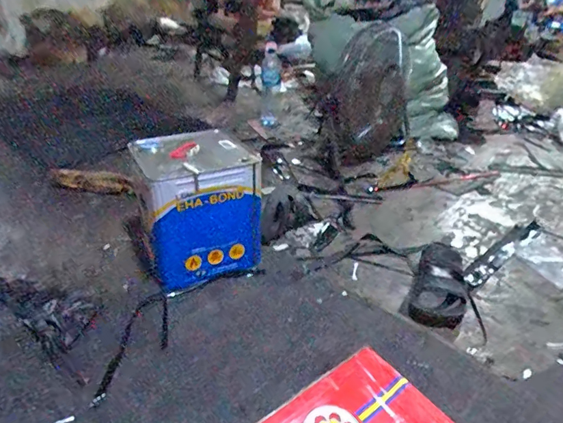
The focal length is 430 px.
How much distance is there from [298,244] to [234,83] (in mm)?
1352

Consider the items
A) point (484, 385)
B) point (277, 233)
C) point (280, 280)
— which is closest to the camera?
point (484, 385)

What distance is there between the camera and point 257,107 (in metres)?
1.964

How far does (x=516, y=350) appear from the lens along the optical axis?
0.831 m

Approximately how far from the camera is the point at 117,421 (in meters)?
0.677

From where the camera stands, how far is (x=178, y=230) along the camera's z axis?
0.872 meters

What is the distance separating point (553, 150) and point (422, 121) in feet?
1.644

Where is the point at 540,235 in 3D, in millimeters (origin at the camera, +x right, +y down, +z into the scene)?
(690, 65, 1156)

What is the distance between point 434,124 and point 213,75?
1.331 m

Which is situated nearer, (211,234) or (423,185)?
(211,234)

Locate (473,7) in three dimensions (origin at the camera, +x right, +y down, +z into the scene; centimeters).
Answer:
(87.6, -93.0, 197.8)

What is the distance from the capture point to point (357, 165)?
1.427 meters

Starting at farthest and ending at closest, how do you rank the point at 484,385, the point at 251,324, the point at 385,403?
the point at 251,324, the point at 484,385, the point at 385,403

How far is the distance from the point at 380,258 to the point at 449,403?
16.02 inches

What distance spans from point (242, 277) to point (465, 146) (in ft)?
3.763

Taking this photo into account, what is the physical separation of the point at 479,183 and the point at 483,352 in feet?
2.475

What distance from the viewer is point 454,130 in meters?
1.704

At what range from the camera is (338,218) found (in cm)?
118.1

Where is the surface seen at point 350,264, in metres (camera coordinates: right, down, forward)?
(0.164, 0.126, 1.022)

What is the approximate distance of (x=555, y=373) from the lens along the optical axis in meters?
0.787

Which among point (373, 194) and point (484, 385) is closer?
point (484, 385)

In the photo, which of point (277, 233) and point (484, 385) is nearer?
point (484, 385)

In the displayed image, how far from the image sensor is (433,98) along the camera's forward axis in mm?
1743
